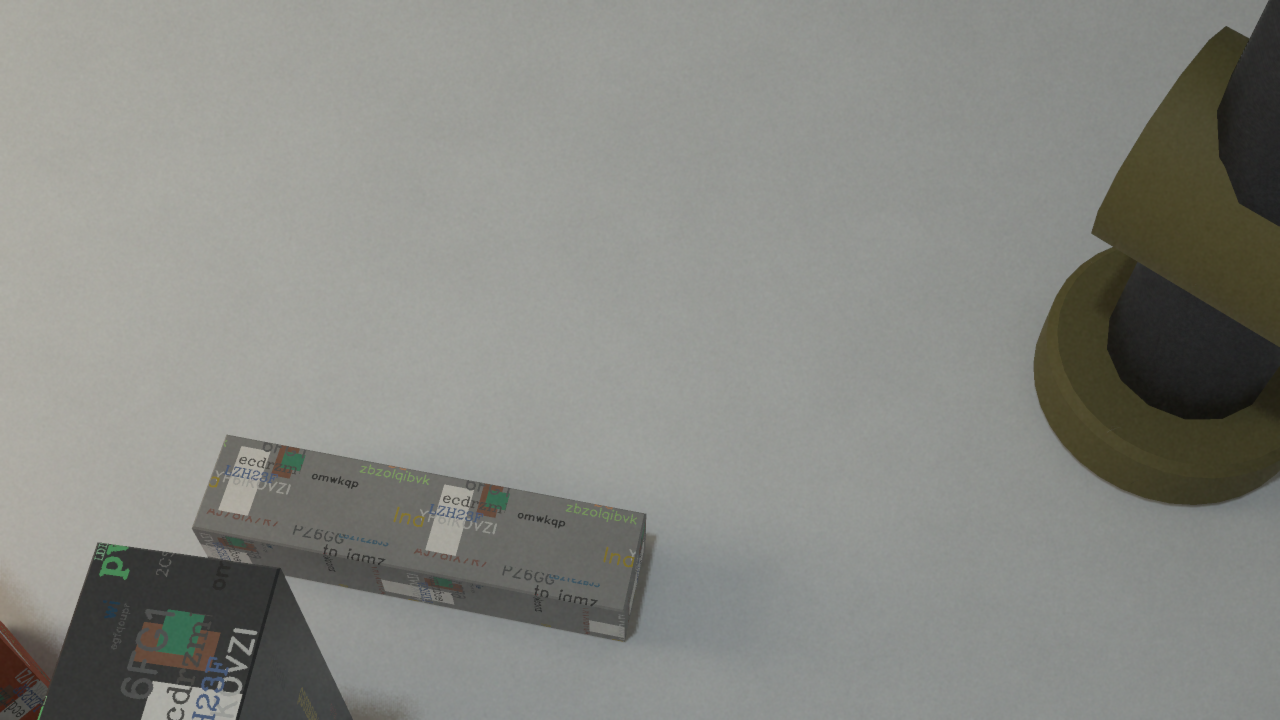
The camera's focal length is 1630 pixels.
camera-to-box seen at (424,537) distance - 67.3 centimeters
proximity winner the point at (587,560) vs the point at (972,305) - the point at (587,560)
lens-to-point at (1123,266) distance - 74.3 centimeters
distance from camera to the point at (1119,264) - 74.3 centimeters
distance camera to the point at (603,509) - 67.9 centimeters
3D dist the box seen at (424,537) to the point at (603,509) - 7.5 centimeters
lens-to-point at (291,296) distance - 77.3 centimeters
